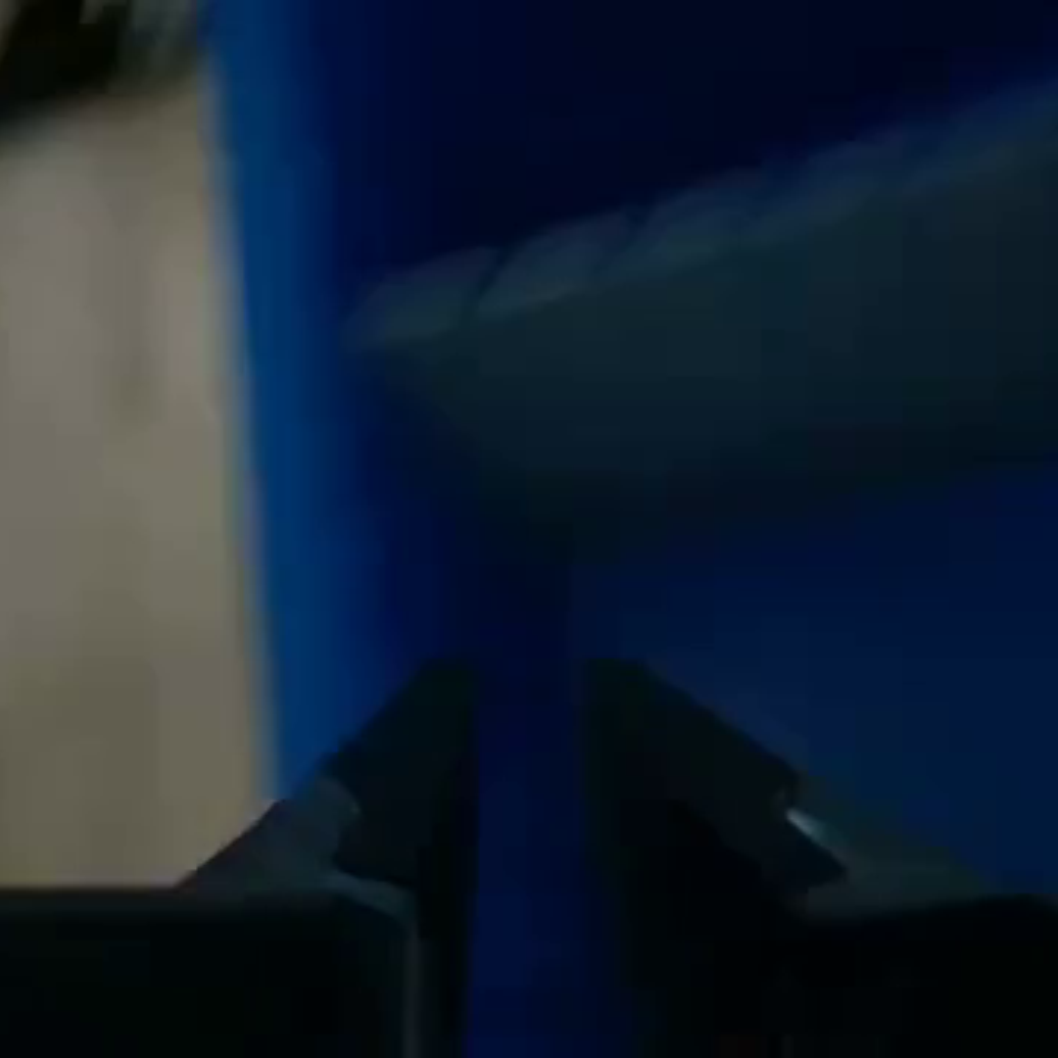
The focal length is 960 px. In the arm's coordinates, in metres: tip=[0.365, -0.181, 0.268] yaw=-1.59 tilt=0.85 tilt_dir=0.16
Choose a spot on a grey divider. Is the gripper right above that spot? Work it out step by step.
Grey divider: at (1050, 268)
Where the gripper would land: (616, 916)
Error right in the picture ≈ 0.114 m
Error up in the picture ≈ 0.117 m
Picture right, in the arm's axes = (cos(yaw), sin(yaw)) = (cos(-1.59), sin(-1.59)) = (-0.019, -1.000)
Picture up, in the arm's axes = (-sin(yaw), cos(yaw)) = (1.000, -0.019)
Move = error right × picture right + error up × picture up = 0.114 × (-0.019, -1.000) + 0.117 × (1.000, -0.019) = (0.115, -0.116) m
Goal = tip + move = (0.365, -0.181) + (0.115, -0.116) = (0.480, -0.297) m
Distance to move = √(0.115² + (-0.116)²) = 0.163 m
Lined up (within 0.02 m)? 0.163 ≥ 0.02, so no
